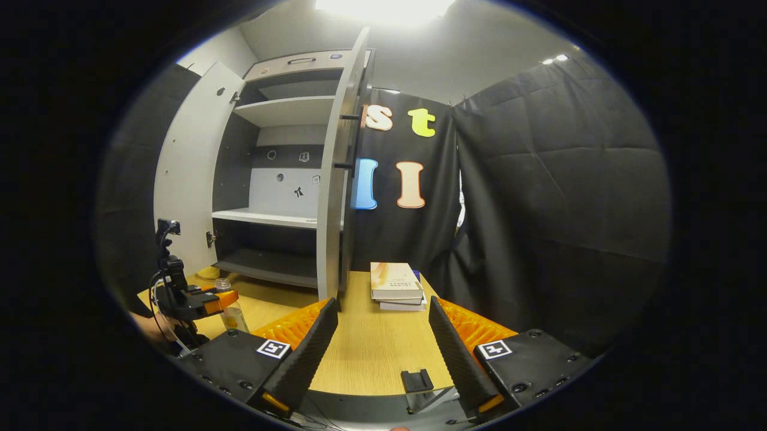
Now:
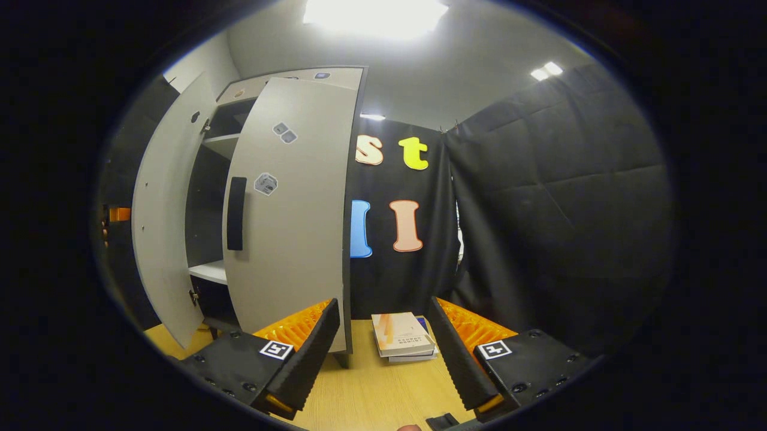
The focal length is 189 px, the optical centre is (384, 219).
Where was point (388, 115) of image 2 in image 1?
[400, 89]
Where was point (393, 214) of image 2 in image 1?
[399, 173]
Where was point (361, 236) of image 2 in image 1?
[368, 190]
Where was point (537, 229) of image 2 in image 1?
[529, 194]
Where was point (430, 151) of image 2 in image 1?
[438, 122]
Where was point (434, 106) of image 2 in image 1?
[445, 82]
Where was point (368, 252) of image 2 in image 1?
[373, 205]
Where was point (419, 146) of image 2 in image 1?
[427, 116]
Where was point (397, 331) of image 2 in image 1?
[391, 276]
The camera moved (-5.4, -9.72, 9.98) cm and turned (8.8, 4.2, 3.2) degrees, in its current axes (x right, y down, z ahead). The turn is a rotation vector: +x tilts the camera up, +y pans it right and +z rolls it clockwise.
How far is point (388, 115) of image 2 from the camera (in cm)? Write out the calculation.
Match in image 1: (400, 89)
Lens distortion: too large to triangulate
Estimated depth ≈ 124.4 cm
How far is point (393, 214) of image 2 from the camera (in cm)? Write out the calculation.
Match in image 1: (399, 173)
Lens distortion: too large to triangulate
Estimated depth ≈ 100.1 cm
